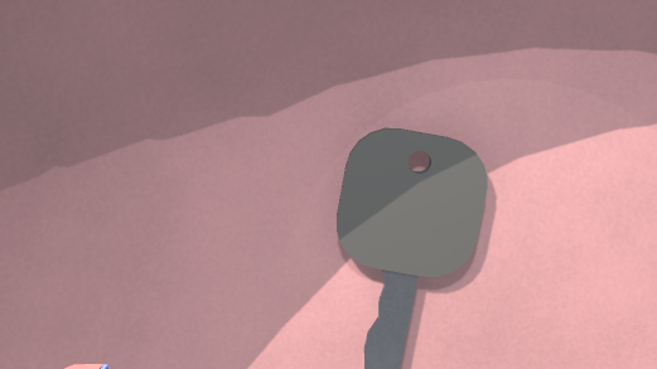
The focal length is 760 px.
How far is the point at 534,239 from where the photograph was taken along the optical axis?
0.136m

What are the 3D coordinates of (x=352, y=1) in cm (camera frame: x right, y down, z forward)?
(0.4, -3.0, 12.6)

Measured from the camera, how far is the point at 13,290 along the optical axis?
0.117 metres

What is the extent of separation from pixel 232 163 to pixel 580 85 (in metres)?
0.062

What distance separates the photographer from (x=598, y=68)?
131 mm

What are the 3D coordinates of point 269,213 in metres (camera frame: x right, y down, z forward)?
(-0.011, 0.005, 0.136)

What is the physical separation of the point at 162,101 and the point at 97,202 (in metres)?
0.019

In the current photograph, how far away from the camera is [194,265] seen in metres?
0.135

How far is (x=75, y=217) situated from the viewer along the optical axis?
122mm

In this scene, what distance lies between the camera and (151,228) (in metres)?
0.130

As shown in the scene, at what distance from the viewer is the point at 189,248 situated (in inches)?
5.29

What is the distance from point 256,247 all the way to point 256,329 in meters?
0.015

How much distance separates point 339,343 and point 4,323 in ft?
0.187

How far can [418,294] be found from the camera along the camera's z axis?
0.138 meters

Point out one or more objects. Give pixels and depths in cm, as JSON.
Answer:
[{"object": "key", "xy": [406, 231], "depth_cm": 13.4}, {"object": "bowl", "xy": [232, 130], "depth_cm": 13.1}]
